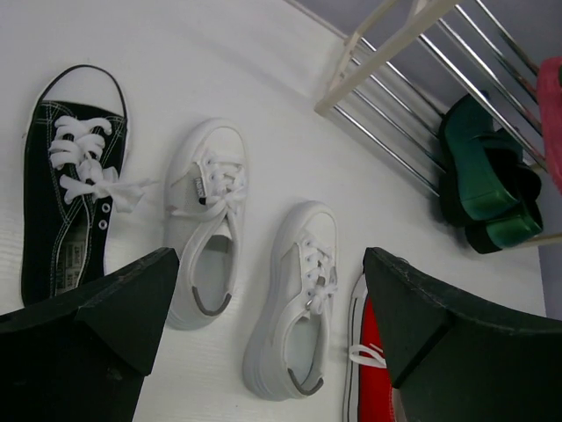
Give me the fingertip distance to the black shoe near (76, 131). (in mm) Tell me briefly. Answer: About 248 millimetres from the black shoe near (76, 131).
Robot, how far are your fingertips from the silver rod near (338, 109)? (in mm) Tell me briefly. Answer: Looks like 429 millimetres.
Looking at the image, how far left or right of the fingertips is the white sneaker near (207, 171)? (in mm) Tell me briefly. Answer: Roughly 72 millimetres to the left.
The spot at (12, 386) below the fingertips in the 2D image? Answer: Yes.
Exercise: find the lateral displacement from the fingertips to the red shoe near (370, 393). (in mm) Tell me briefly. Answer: Looks like 111 millimetres to the right.
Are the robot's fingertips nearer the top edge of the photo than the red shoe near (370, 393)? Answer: Yes.
